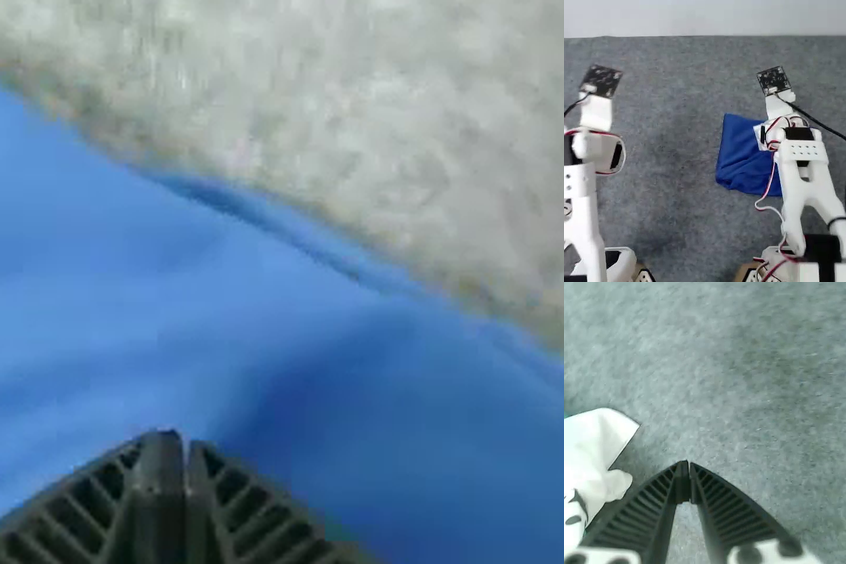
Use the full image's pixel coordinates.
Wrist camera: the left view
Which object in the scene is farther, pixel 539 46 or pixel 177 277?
pixel 539 46

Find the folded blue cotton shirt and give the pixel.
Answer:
(183,330)

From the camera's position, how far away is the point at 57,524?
106 mm

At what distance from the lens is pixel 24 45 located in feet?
0.642

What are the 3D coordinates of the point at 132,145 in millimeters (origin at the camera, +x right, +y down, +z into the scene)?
(-31, -28, 197)

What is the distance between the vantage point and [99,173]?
0.171 meters

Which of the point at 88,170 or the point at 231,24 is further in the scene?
the point at 231,24

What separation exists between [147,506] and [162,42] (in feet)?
0.383

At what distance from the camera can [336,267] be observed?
19.9cm

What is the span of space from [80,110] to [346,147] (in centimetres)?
5.7

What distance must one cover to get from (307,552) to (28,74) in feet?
0.421

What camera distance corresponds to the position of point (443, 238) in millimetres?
207

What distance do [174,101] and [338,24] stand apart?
41mm

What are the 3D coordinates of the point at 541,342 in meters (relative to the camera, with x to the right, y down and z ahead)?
(0.056, 0.013, 0.208)

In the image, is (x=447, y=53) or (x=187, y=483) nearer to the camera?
(x=187, y=483)

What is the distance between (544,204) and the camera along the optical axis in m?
0.213

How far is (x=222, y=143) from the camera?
0.201 m

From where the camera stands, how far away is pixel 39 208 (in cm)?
17.2
